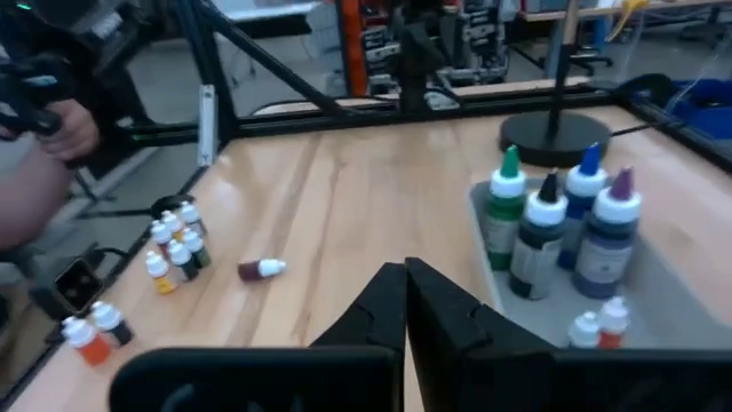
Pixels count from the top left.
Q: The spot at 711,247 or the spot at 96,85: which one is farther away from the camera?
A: the spot at 96,85
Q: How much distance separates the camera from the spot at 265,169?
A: I'd estimate 60.1 cm.
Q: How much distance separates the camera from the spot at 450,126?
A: Roughly 66.5 cm from the viewpoint.
